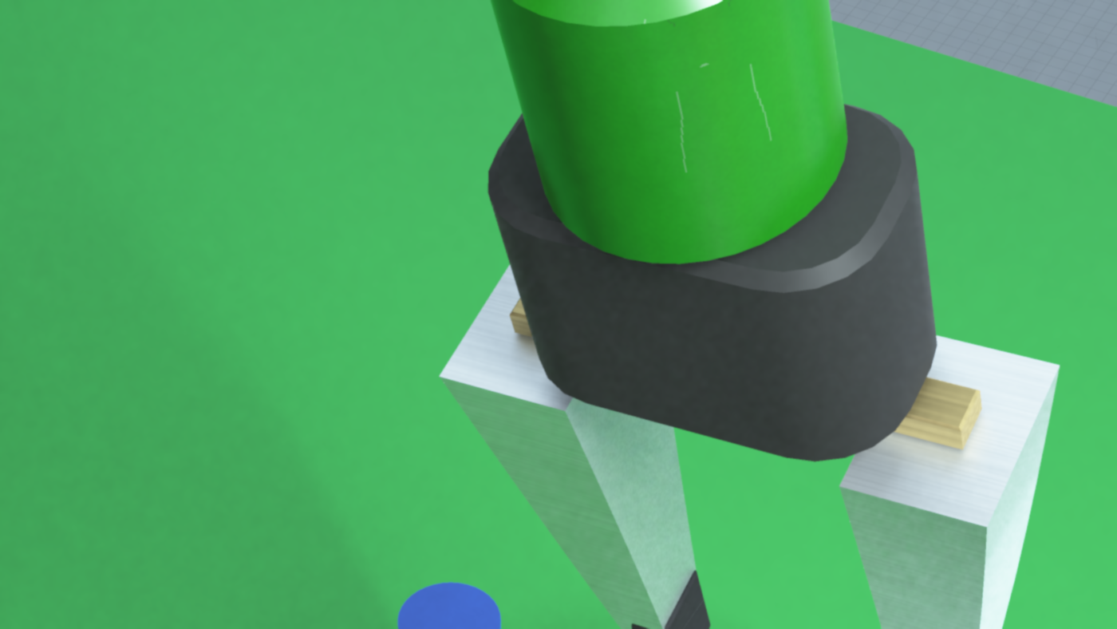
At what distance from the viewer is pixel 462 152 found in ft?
3.555

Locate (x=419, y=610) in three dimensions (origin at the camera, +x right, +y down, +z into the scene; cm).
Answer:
(-4.1, 8.6, 69.9)

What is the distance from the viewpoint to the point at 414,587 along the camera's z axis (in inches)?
34.53

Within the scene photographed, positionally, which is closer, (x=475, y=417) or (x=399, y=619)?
(x=475, y=417)

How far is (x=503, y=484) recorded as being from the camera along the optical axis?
91.9cm

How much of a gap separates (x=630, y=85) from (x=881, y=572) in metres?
0.125

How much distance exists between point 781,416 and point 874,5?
236.1cm

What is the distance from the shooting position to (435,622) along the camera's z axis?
696mm

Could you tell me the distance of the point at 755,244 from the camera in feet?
1.200

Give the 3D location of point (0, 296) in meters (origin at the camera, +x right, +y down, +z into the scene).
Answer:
(-0.233, -0.008, 1.003)

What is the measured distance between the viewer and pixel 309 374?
96.7 centimetres

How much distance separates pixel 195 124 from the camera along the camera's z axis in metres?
1.099

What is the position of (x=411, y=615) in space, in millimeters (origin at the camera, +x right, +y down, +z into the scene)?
(-43, 87, 698)

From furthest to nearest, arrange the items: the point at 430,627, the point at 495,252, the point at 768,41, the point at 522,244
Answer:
the point at 495,252 → the point at 430,627 → the point at 522,244 → the point at 768,41

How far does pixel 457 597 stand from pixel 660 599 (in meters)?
0.223

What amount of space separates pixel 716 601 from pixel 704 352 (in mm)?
498

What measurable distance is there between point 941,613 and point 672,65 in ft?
0.452

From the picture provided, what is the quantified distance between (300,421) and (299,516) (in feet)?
0.174

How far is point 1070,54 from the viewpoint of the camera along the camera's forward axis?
2.628 metres

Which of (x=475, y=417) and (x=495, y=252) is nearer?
(x=475, y=417)

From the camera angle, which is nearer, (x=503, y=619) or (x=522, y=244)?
(x=522, y=244)

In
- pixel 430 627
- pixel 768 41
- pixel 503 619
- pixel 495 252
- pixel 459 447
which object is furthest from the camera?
pixel 495 252

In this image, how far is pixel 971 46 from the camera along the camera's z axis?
2.639 meters
